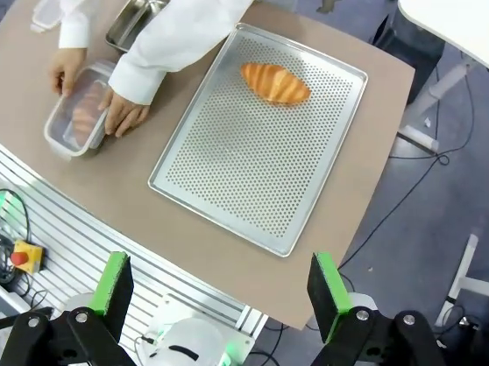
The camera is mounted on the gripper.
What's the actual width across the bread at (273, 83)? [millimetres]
70 millimetres
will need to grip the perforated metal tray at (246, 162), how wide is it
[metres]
0.309 metres
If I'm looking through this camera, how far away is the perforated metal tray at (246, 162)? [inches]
23.9 inches
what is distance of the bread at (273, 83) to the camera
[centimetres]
58.1 centimetres
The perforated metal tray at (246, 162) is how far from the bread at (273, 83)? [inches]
6.3 inches
